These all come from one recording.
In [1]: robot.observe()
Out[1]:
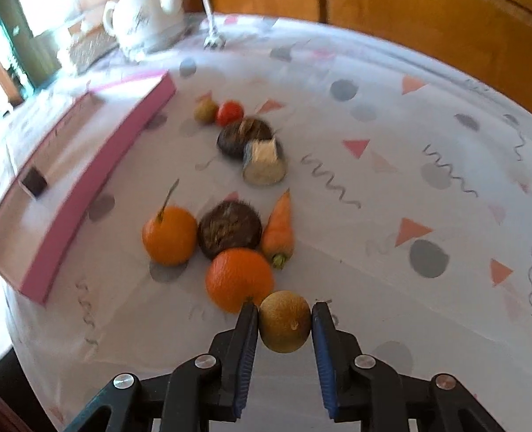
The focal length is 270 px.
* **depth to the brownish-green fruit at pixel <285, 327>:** 10.2 centimeters
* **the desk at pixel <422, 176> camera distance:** 20.6 centimeters
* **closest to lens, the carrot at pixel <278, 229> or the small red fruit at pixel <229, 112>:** the carrot
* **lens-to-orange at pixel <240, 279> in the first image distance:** 14.3 centimeters
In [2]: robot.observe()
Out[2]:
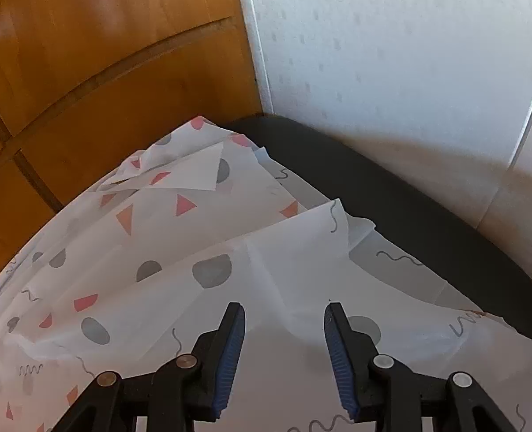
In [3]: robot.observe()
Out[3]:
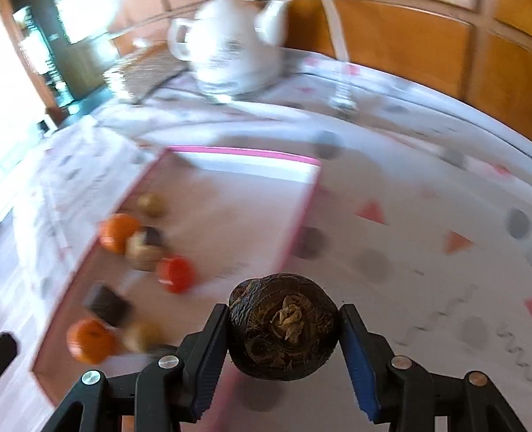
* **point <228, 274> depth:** 21.2 centimeters
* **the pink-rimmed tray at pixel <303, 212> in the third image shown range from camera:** 20.9 centimeters
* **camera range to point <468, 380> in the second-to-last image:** 5.4 centimeters
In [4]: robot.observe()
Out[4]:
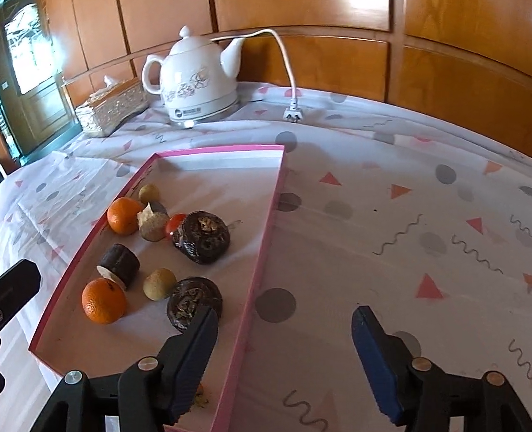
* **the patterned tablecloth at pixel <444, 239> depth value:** 23.3 centimeters
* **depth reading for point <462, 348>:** 14.9 centimeters
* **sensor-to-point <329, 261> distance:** 22.6 centimeters
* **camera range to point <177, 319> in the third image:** 19.6 centimeters
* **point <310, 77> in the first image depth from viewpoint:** 28.4 centimeters
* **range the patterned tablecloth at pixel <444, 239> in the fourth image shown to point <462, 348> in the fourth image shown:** 11.9 centimeters
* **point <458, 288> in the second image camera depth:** 18.8 centimeters
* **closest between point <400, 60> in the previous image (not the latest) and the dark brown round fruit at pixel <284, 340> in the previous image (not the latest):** the dark brown round fruit at pixel <284, 340> in the previous image (not the latest)
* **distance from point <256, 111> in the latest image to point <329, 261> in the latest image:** 36.4 centimeters
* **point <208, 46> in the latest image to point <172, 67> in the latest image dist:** 7.7 centimeters
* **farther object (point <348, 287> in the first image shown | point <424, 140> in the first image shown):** point <424, 140> in the first image shown
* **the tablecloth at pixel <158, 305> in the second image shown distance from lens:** 19.2 centimeters
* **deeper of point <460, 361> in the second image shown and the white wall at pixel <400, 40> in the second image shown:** the white wall at pixel <400, 40> in the second image shown
